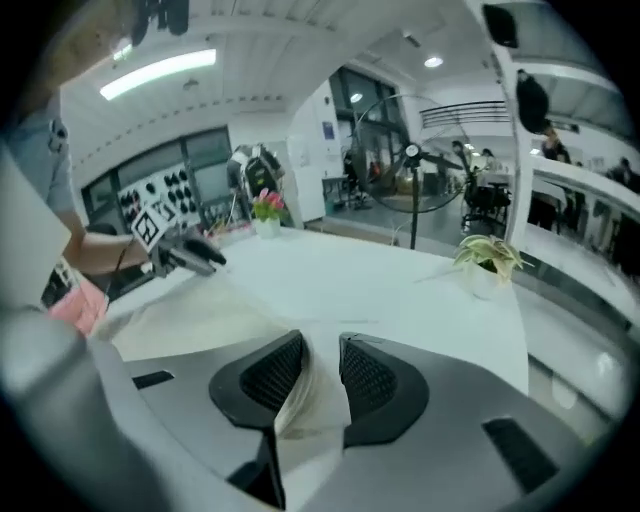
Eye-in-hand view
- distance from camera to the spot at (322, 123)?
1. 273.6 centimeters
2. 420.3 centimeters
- 1
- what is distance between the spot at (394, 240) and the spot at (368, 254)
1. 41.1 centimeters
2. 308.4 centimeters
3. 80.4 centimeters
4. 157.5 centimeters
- 4
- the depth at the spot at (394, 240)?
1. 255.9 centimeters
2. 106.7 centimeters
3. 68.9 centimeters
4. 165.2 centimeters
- 4
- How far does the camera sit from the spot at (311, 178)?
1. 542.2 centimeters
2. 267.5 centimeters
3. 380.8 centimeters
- 2
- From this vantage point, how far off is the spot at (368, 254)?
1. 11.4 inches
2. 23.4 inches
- 1
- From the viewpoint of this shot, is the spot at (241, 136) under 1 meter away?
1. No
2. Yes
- 1
